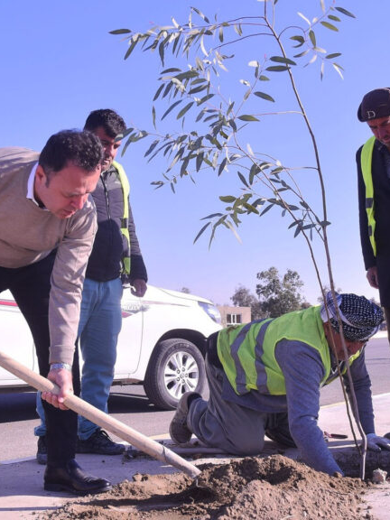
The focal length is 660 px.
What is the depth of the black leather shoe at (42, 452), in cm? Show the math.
Edges: (42, 435), (41, 464)
Physical size across the view ≈ 16.0 cm
Size in pixels = √((42 − 41)² + (464 − 435)²) = 29 px
Distance from the camera = focal length × physical size ÷ size in pixels = 660 × 16.0 ÷ 29 = 364.1 cm
